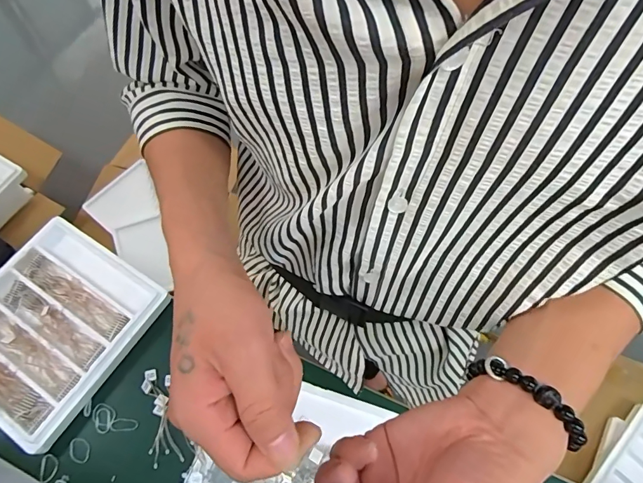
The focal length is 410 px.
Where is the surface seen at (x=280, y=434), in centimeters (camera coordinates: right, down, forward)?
(-2.1, 9.5, 20.3)

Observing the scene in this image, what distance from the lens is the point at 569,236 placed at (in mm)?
247

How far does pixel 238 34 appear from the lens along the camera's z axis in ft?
0.66

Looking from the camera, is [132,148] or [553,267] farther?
[132,148]

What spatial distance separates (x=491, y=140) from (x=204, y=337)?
16.6 centimetres

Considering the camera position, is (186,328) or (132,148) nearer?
(186,328)

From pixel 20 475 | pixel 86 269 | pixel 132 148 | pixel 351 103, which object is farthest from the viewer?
pixel 132 148

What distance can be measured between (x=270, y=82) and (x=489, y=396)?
22.2 centimetres

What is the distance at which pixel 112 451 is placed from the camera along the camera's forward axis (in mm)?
546

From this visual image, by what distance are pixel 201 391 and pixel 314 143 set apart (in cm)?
14.7

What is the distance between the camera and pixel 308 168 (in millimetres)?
263

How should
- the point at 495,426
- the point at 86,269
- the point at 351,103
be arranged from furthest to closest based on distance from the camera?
the point at 86,269 → the point at 495,426 → the point at 351,103

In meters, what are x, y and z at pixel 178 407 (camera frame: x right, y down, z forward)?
(-0.073, 0.083, 0.203)

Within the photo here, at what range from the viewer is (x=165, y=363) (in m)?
0.60

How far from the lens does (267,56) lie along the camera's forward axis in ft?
0.65

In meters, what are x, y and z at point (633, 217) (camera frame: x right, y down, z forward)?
(0.148, -0.012, 0.212)

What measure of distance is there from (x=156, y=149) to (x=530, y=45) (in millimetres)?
265

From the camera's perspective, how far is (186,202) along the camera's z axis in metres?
0.27

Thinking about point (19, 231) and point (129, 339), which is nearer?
point (129, 339)

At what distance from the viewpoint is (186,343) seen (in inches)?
8.26

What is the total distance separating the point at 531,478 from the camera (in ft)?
0.76

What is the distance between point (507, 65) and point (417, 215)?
0.334 ft

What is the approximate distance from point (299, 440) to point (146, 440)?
449 mm
